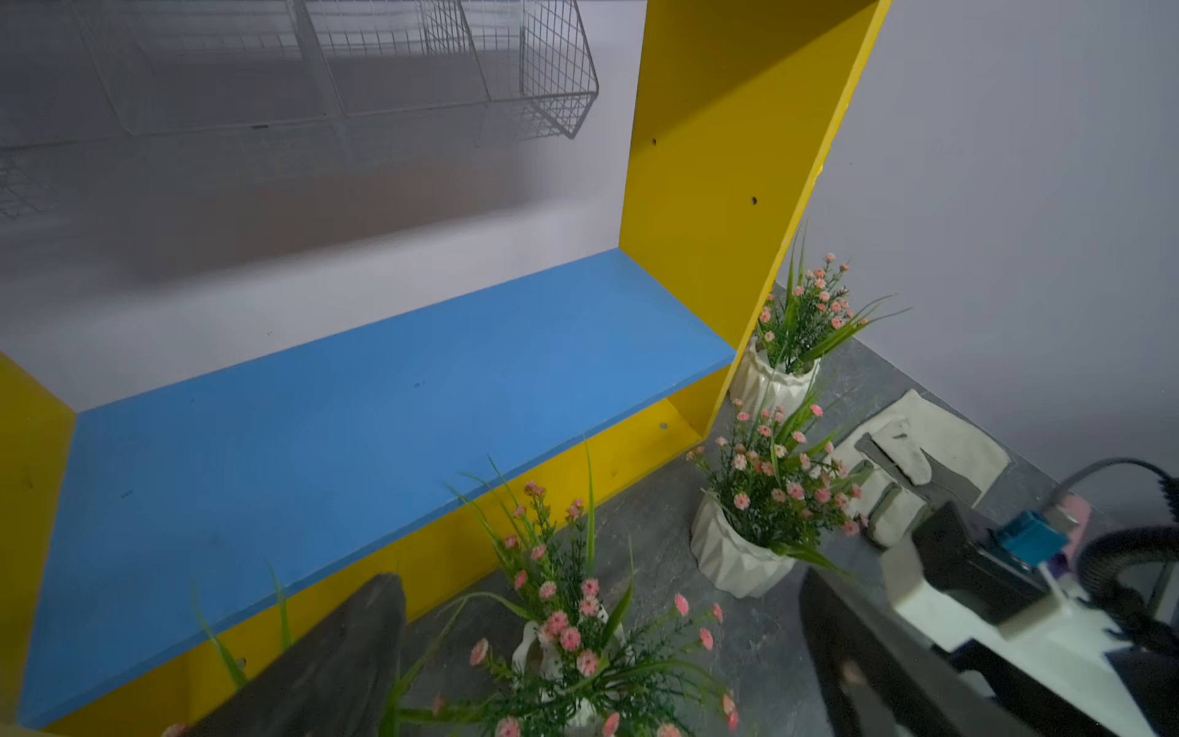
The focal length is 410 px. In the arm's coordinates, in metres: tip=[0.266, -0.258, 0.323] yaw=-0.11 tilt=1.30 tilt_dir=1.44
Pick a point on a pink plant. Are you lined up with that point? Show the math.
Pink plant: at (560, 637)
Going straight down, the gripper lands at: (566, 732)
Gap right in the picture ≈ -0.005 m
Gap up in the picture ≈ 0.036 m
Picture right, in the arm's axes = (cos(yaw), sin(yaw)) = (cos(-0.11), sin(-0.11)) = (0.994, -0.110)
Picture up, in the arm's axes = (-sin(yaw), cos(yaw)) = (0.110, 0.994)
Move = gap right × picture right + gap up × picture up = -0.005 × (0.994, -0.110) + 0.036 × (0.110, 0.994) = (-0.001, 0.036) m
Goal = tip + move = (0.266, -0.258) + (-0.001, 0.036) = (0.265, -0.222) m
Length of the move = √((-0.001)² + 0.036²) = 0.036 m
Lined up (within 0.02 m)? 0.036 ≥ 0.02, so no
